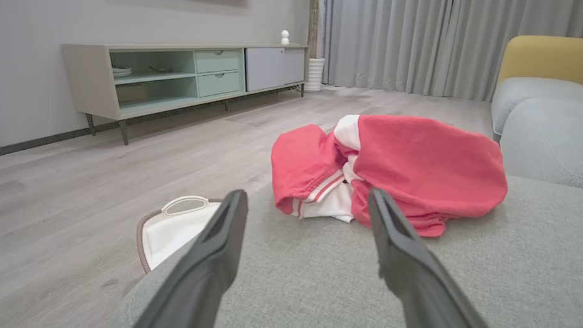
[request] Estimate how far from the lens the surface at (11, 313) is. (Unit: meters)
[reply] Around 0.683 m
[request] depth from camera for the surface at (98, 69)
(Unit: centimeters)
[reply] Around 156.2 cm
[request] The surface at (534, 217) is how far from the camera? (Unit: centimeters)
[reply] Around 32.8 cm
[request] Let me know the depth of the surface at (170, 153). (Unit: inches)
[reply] Around 64.1 in
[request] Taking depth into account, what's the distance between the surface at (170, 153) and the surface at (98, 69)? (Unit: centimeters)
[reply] Around 53.0 cm
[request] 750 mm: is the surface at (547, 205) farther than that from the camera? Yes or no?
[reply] No
